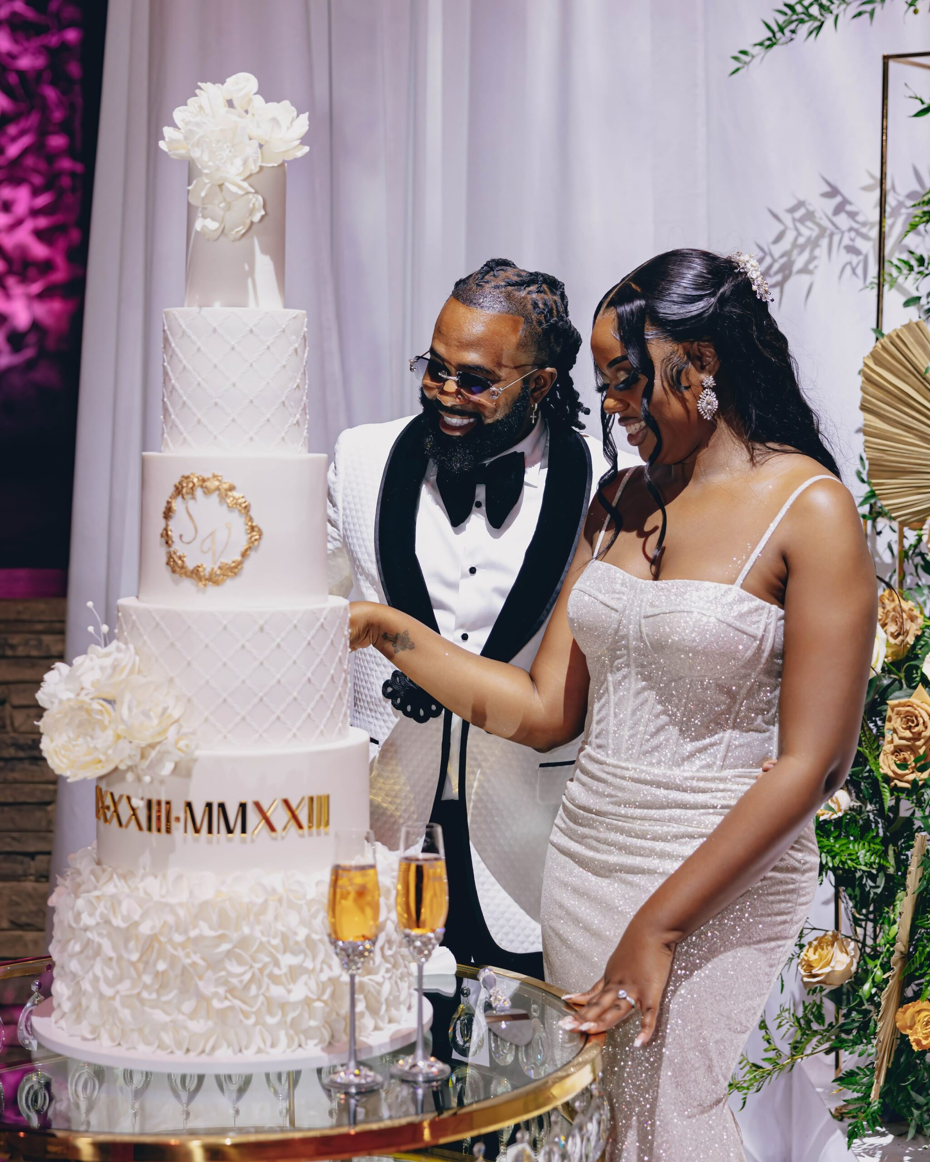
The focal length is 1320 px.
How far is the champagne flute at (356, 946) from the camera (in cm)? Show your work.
Endpoints: (353, 830), (351, 1093)
True span ≈ 31.0 cm
Span in pixels = √((353 − 351)² + (1093 − 830)²) = 263 px
Distance from the camera = focal length × true span ÷ span in pixels = 1320 × 31.0 ÷ 263 = 155.6 cm
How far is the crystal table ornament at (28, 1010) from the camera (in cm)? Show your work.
Endpoints: (37, 979), (27, 1049)
True span ≈ 9.5 cm
Span in pixels = √((37 − 27)² + (1049 − 979)²) = 71 px
Distance from the camera = focal length × true span ÷ span in pixels = 1320 × 9.5 ÷ 71 = 176.6 cm
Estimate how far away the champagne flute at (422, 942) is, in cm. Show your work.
Endpoints: (422, 825), (420, 1083)
True span ≈ 31.3 cm
Span in pixels = √((422 − 420)² + (1083 − 825)²) = 258 px
Distance from the camera = focal length × true span ÷ span in pixels = 1320 × 31.3 ÷ 258 = 160.1 cm
